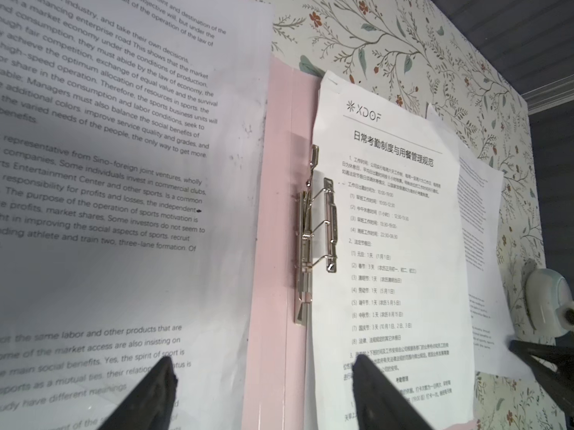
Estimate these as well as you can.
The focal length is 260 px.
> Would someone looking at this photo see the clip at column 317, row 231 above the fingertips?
yes
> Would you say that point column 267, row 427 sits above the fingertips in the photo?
no
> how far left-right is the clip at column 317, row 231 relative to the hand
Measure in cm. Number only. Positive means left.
-4.4
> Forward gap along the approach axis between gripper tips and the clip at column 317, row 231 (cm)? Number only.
11.2
